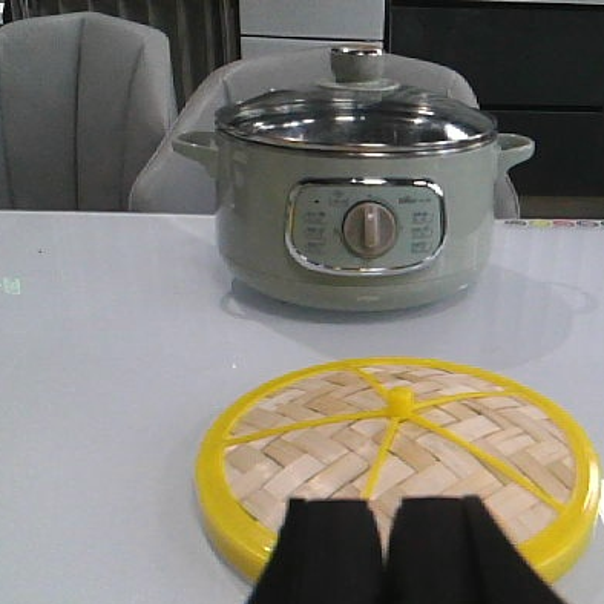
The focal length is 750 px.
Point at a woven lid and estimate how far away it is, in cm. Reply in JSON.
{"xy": [379, 430], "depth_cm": 40.4}
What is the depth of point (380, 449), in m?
0.389
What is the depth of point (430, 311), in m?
0.640
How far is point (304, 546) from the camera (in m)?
0.100
